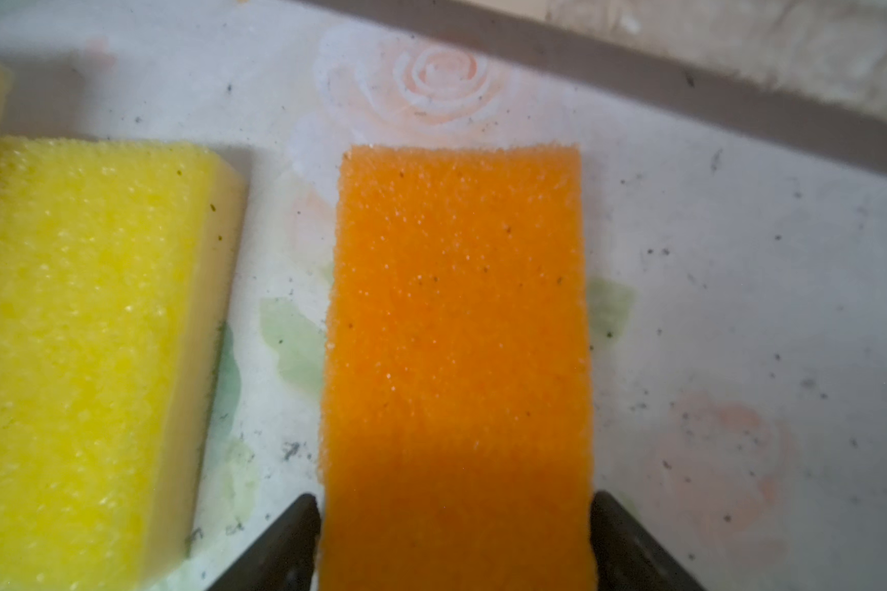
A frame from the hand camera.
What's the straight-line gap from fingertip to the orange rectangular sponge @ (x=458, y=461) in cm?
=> 2.2 cm
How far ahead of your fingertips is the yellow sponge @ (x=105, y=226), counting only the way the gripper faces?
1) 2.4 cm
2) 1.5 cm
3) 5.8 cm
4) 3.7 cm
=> 4
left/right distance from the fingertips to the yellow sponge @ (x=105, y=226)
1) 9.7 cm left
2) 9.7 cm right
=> 1
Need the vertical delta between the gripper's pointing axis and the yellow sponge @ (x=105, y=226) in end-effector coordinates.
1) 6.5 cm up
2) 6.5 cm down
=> 1
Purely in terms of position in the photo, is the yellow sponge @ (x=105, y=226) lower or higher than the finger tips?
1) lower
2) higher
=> 2
